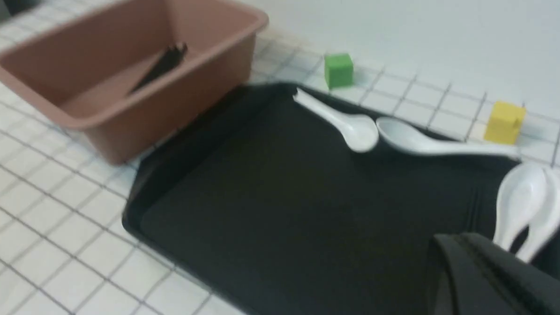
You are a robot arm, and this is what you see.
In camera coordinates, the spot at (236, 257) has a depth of forty centimetres.
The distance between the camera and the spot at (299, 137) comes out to fifty-two centimetres.
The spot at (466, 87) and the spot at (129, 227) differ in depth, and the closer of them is the spot at (129, 227).
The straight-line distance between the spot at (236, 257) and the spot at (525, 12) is forty-four centimetres.
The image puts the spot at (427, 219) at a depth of forty-two centimetres.
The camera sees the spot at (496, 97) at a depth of fifty-five centimetres.
